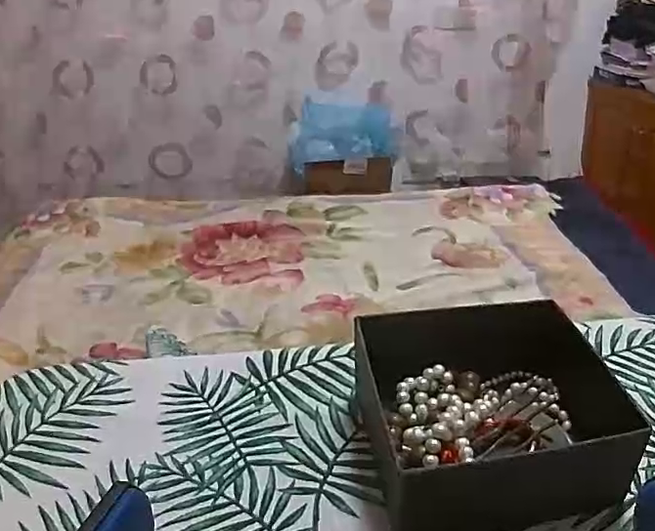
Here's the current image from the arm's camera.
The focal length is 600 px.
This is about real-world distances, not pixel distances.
The distance separating pixel (x=174, y=361) and pixel (x=411, y=90) is roughly 1.9 meters.
The distance separating pixel (x=315, y=421) and pixel (x=63, y=126) is roughly 2.0 meters.
The distance separating pixel (x=412, y=51) and pixel (x=623, y=277) is roughly 1.3 meters.
The estimated depth of pixel (x=623, y=277) from the camera is 1.1 meters.
